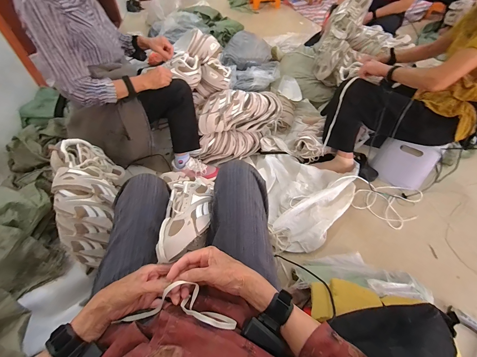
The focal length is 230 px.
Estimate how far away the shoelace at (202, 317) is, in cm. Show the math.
Opposite edges: (112, 321), (235, 328)
True size ≈ 21.2 cm
Apparent size = √((235 − 112)² + (328 − 321)²) = 123 px
Distance from the camera = focal length × true size ÷ apparent size = 230 × 21.2 ÷ 123 = 39.6 cm
